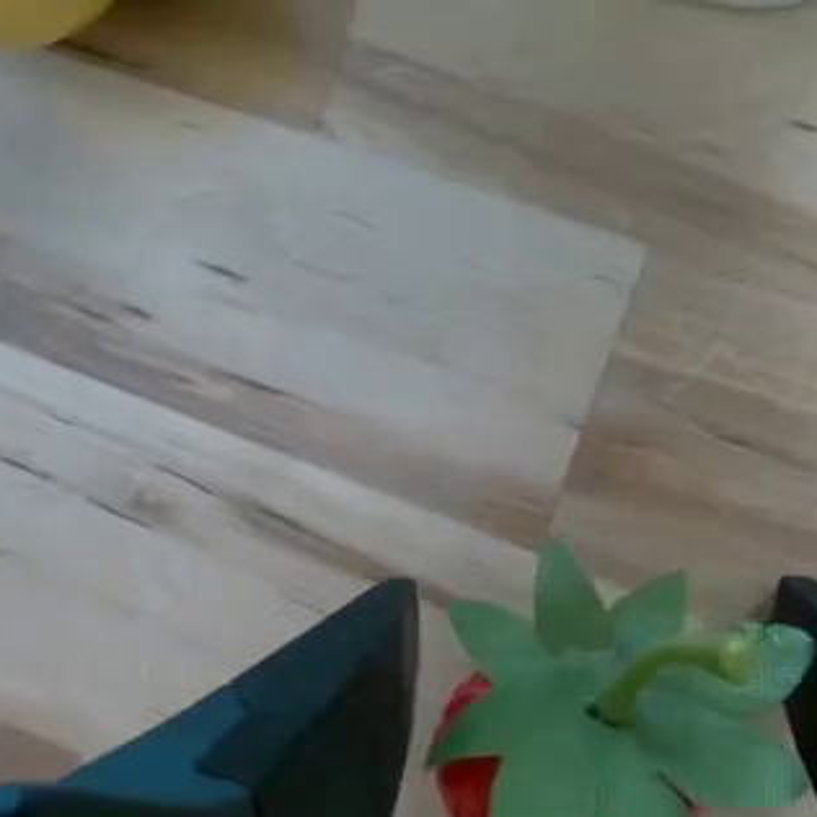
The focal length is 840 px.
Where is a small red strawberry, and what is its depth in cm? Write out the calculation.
Location: (575, 774)
Edges: (446, 706), (803, 763)
Apparent size = sqrt((803 - 446)^2 + (763 - 706)^2) = 362 px
Real size: about 4.3 cm
Depth = focal length * real size / apparent size = 840 * 4.3 / 362 = 10.0 cm
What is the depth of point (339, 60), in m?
0.114
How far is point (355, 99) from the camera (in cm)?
11.4
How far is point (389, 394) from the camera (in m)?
0.115
